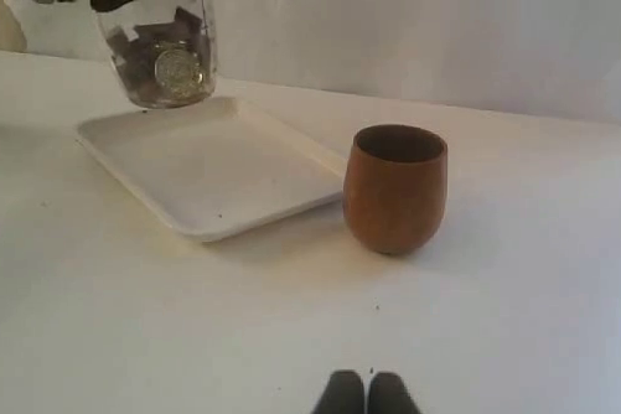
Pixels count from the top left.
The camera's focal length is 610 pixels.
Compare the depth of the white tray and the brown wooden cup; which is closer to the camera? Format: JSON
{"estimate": "brown wooden cup"}
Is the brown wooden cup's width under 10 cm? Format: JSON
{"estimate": true}
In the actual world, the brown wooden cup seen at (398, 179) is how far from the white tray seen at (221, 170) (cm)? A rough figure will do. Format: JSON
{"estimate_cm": 20}
